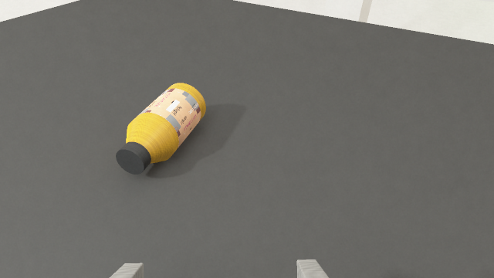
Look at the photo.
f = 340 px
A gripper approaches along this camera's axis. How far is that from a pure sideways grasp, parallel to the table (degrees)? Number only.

36

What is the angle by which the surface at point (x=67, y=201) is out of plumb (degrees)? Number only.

90

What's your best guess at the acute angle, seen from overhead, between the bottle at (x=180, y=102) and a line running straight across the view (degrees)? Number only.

72

